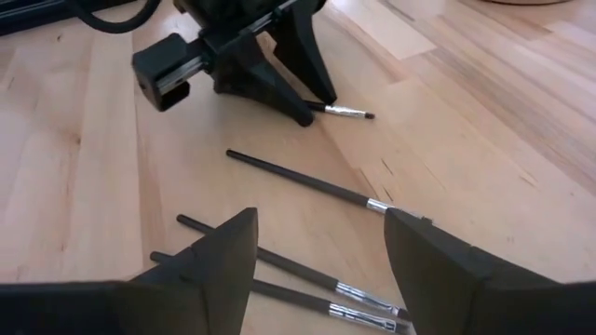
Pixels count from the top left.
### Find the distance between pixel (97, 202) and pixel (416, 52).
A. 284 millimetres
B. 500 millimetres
A. 284 millimetres

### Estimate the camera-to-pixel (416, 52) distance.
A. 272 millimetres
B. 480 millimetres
A. 272 millimetres

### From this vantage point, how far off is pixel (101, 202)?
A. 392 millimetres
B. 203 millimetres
B. 203 millimetres

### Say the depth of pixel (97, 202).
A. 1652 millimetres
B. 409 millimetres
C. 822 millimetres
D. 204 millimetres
D. 204 millimetres

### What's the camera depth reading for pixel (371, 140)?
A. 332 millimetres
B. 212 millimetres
B. 212 millimetres

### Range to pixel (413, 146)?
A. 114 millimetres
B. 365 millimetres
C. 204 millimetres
C. 204 millimetres

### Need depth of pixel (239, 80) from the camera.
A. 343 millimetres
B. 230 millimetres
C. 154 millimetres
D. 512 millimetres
B. 230 millimetres

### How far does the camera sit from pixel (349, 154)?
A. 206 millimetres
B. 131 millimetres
A. 206 millimetres

